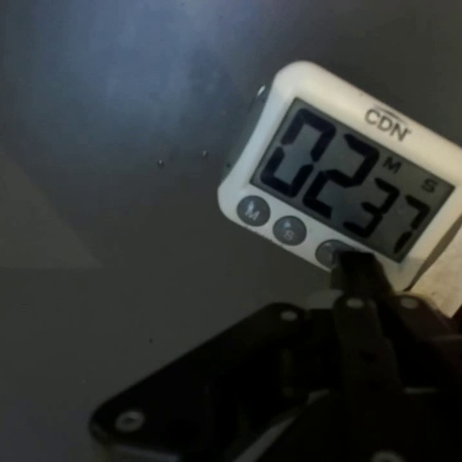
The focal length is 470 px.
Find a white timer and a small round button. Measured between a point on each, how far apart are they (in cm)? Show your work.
White timer: at (346, 178), depth ≈ 16.3 cm
Small round button: at (289, 228), depth ≈ 16.9 cm
Gap across the image ≈ 2.6 cm
Depth gap = 16.9 − 16.3 = 0.6 cm
Distance = √(gap across the image² + depth gap²) = √(2.6² + 0.6²) = 2.7 cm
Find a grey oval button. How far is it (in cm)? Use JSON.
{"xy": [332, 246], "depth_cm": 17.0}
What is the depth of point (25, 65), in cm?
18.7
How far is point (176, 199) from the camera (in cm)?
19.9
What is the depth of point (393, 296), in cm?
13.1
